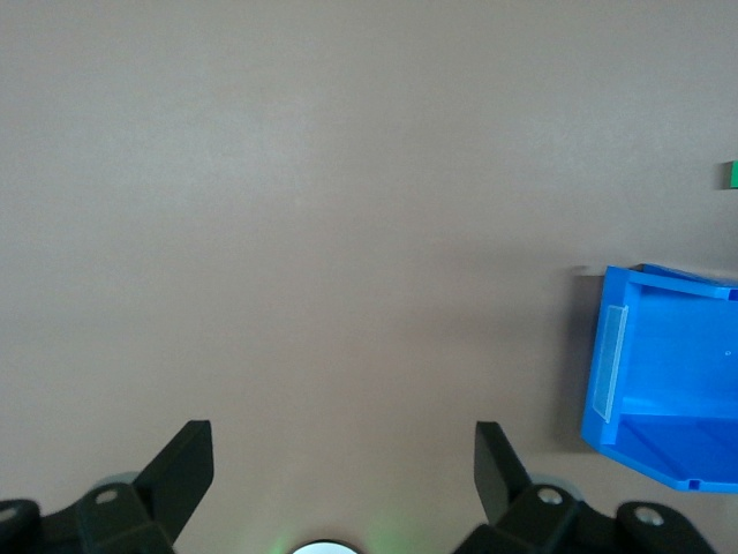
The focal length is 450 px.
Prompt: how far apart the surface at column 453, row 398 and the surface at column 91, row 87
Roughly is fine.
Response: ~65 cm

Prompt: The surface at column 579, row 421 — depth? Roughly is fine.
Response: ~65 cm

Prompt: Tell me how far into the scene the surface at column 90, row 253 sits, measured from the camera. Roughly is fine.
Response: ~62 cm

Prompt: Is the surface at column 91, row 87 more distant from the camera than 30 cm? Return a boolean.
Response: true

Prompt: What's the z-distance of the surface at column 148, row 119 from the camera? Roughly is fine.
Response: ~58 cm

